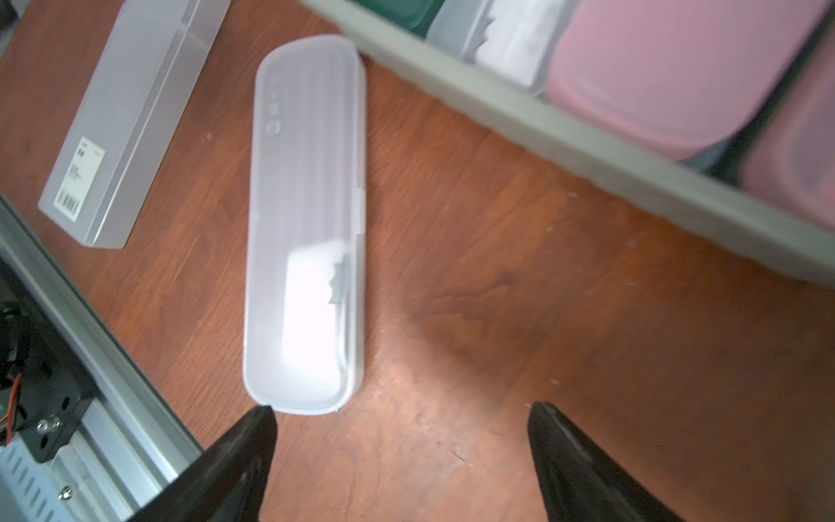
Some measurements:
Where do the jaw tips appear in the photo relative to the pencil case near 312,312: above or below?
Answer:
Below.
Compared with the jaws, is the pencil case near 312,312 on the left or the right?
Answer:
Left.
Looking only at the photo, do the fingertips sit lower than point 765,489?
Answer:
No.
